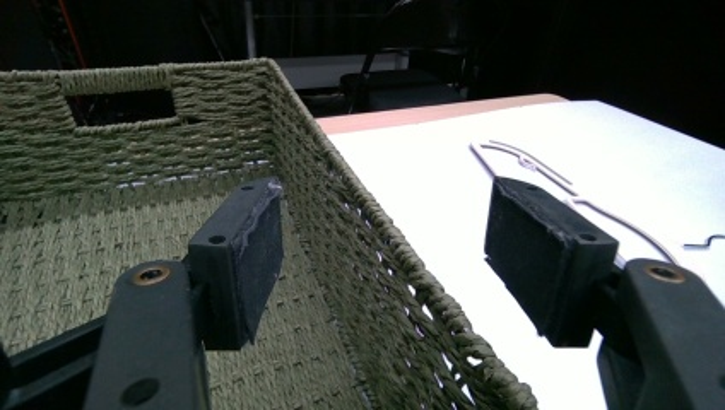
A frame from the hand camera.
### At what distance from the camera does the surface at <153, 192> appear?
About 35.8 cm

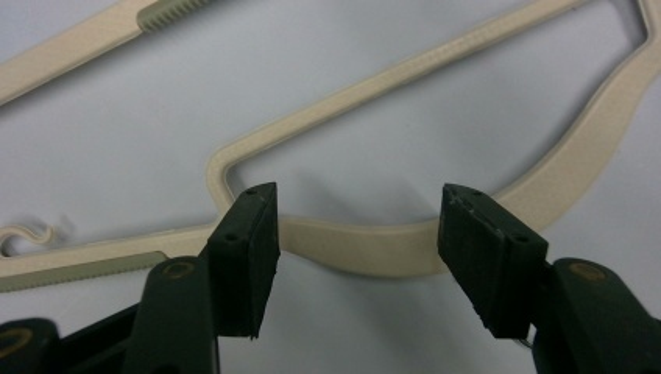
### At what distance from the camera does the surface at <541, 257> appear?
About 6.7 cm

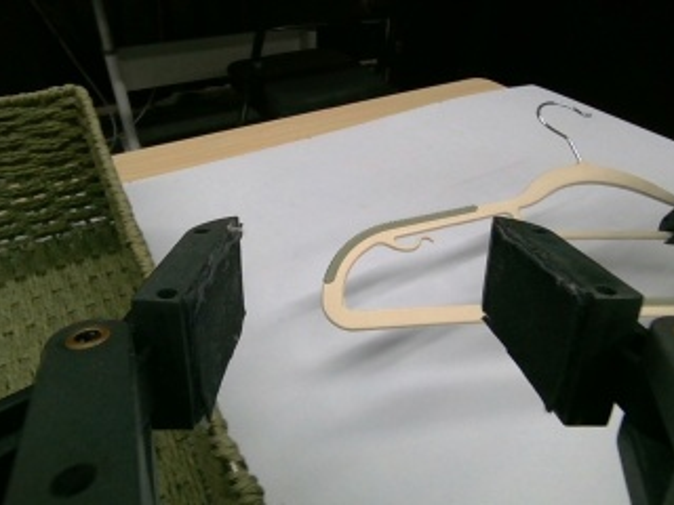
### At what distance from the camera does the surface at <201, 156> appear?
About 52.3 cm

